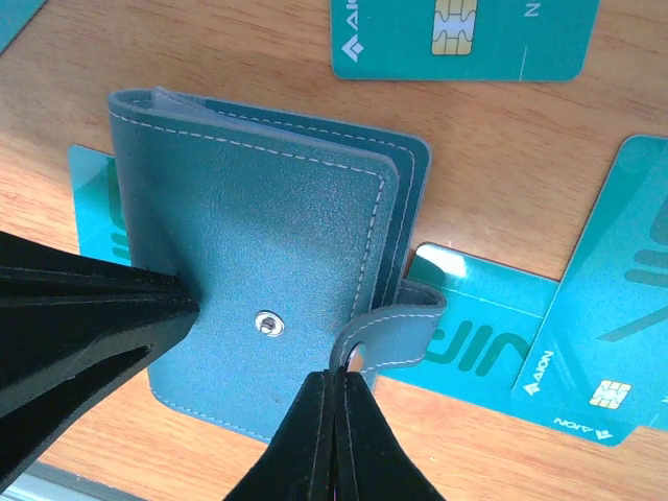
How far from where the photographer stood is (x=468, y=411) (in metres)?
0.142

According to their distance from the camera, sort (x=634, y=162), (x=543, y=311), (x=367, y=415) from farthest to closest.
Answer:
(x=543, y=311), (x=634, y=162), (x=367, y=415)

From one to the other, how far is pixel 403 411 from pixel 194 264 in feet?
0.302

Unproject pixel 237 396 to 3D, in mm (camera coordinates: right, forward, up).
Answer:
(-30, 130, -47)

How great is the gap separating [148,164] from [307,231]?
0.041 meters

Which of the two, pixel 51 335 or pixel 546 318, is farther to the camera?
pixel 546 318

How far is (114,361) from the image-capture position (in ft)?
0.338

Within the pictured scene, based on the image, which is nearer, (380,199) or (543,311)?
(380,199)

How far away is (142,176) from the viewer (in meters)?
0.100

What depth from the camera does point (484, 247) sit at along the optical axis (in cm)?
11.0

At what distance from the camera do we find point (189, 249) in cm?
10.7

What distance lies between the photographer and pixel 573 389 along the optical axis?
0.126 meters

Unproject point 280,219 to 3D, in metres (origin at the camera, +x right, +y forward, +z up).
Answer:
(-0.012, 0.094, 0.006)

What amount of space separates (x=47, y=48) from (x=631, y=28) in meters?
0.138

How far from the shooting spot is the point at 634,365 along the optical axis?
0.117 m

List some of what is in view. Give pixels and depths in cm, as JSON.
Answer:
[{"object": "strap", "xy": [388, 332], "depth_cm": 10.4}]

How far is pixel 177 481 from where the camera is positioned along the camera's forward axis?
208 mm

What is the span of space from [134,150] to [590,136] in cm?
10.5
